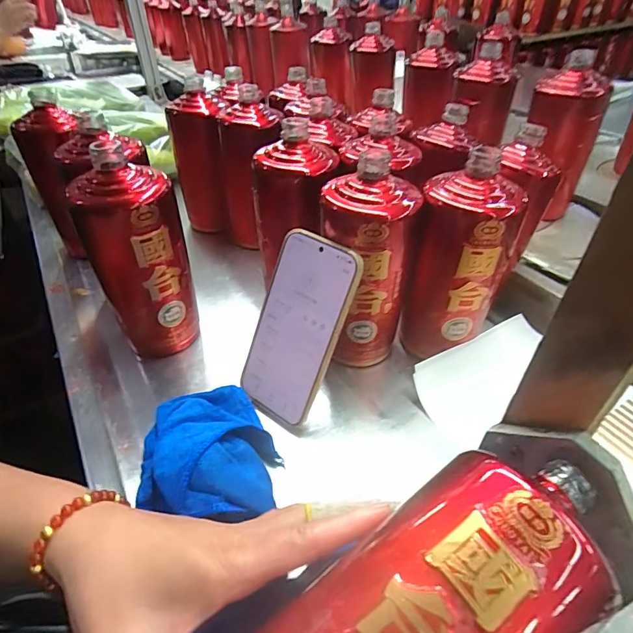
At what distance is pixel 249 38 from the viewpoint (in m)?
0.983

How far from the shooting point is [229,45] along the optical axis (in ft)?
3.742

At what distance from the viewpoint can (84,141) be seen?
1.247 feet

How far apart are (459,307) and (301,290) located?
0.139m

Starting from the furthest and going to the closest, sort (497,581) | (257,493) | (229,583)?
1. (257,493)
2. (229,583)
3. (497,581)

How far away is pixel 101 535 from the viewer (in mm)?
213

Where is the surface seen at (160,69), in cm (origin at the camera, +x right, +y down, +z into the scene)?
(-47.2, -74.7, 126.8)

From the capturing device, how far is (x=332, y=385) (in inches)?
15.73

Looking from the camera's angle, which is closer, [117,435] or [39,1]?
[117,435]

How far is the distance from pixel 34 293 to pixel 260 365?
3.093 ft

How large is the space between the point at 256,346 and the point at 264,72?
971mm

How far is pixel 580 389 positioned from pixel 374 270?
0.172 metres

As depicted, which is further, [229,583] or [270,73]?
[270,73]

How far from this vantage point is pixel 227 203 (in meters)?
0.843

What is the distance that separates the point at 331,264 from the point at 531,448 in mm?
183

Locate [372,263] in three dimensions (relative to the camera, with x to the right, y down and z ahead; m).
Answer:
(0.045, -0.042, 0.333)

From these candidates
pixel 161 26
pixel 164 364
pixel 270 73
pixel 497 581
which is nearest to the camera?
pixel 497 581

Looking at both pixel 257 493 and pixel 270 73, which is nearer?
pixel 257 493

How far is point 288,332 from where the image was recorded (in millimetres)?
356

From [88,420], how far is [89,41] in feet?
5.473

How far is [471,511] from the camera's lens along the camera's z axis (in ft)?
0.576

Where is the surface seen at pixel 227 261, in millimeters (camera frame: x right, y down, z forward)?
(-119, -74, 562)

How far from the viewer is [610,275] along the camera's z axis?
175 mm
